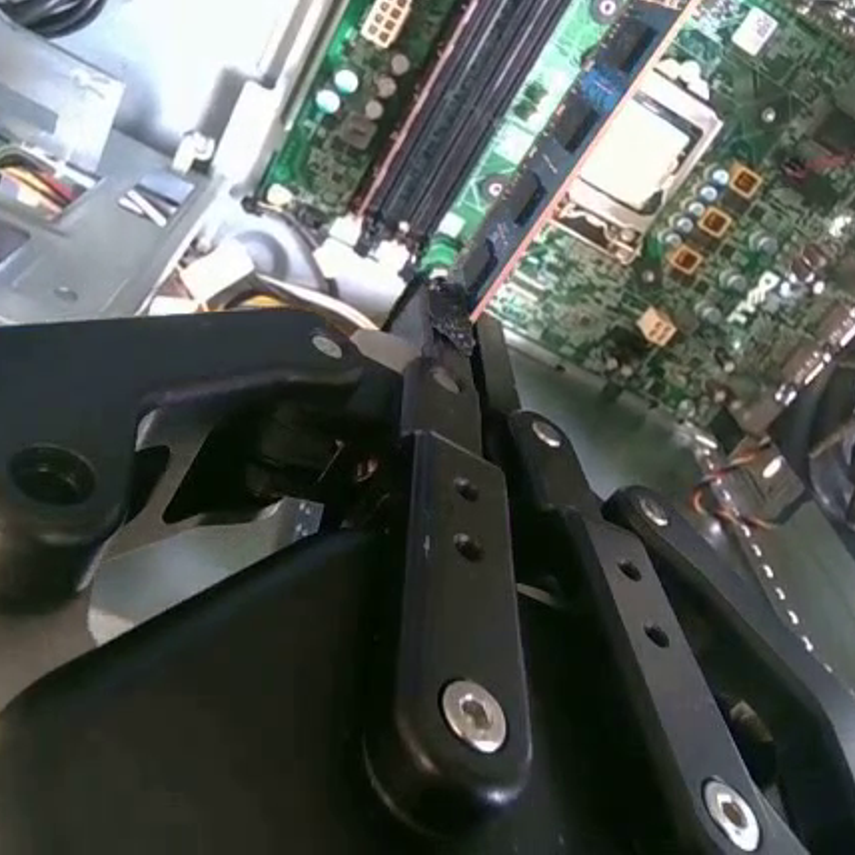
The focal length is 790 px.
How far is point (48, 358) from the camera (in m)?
0.082
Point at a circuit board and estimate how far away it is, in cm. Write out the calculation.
Pixel: (362, 86)
Edges: (337, 24), (423, 68)
Size in pixels = √((423 - 337)² + (68 - 24)²) = 97 px
Real size ≈ 3.4 cm
Depth = focal length × real size / size in pixels = 790 × 3.4 / 97 = 27.7 cm
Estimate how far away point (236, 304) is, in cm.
32.6
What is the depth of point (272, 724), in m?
0.062
